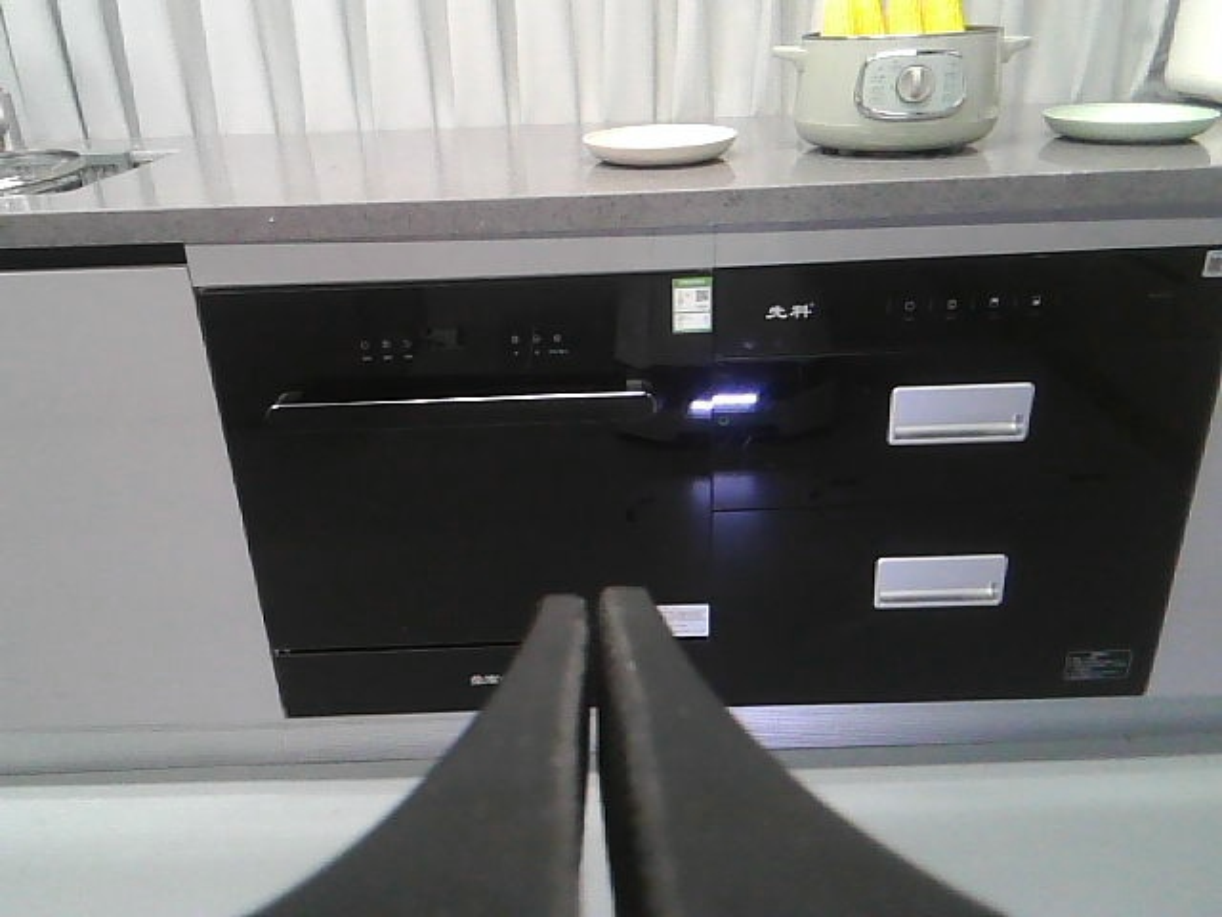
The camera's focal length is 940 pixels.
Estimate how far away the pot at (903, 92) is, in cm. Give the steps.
Actual span ≈ 12.4 cm
Opposite edges: (901, 37), (906, 150)
Span in the image = √((906 − 901)² + (150 − 37)²) = 113 px
Depth = focal length × actual span / span in the image = 940 × 12.4 / 113 = 103.2 cm
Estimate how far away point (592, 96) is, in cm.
157.1
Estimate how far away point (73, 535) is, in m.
1.18
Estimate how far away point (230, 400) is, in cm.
110.1
